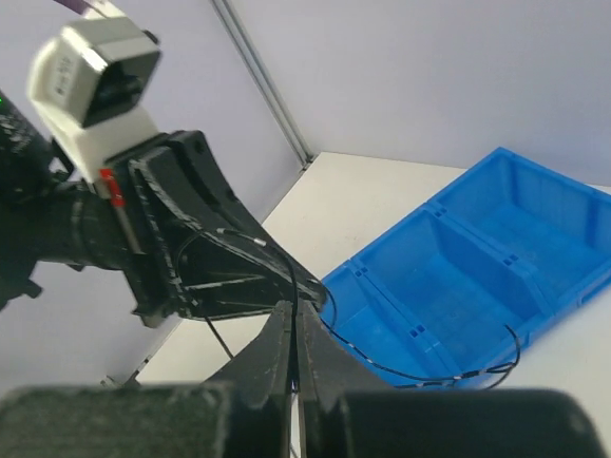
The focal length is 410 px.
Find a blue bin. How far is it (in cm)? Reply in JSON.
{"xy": [438, 301], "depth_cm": 65.8}
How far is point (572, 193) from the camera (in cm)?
56.4
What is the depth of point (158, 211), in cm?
21.3
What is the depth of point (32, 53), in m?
0.662
